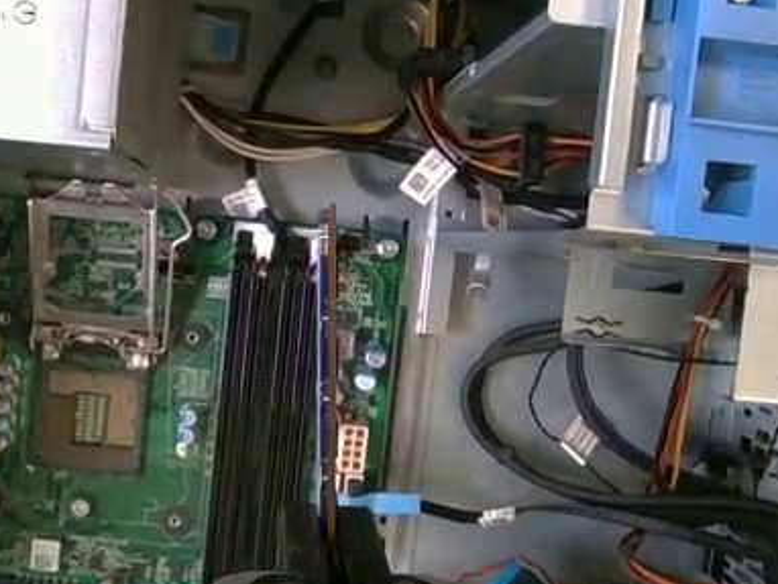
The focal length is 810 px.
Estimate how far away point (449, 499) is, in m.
0.343
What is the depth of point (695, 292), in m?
0.282
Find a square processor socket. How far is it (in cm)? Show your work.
Position in the image: (92, 410)
Edge pixels: (39, 416), (141, 423)
Size in pixels = √((141 − 39)² + (423 − 416)²) = 102 px
True size ≈ 4.1 cm
Distance from the camera = focal length × true size ÷ size in pixels = 810 × 4.1 ÷ 102 = 32.6 cm
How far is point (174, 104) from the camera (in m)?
0.284
